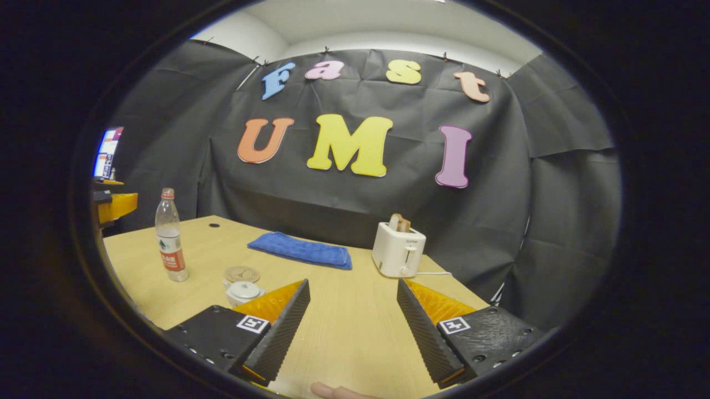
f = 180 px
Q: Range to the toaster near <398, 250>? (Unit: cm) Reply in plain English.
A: 49.2 cm.
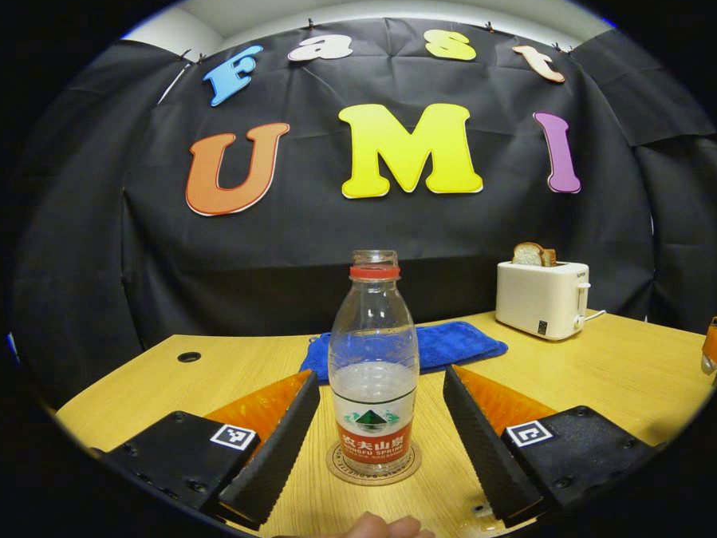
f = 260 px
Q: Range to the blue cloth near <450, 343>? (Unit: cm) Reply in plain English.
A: 39.3 cm.
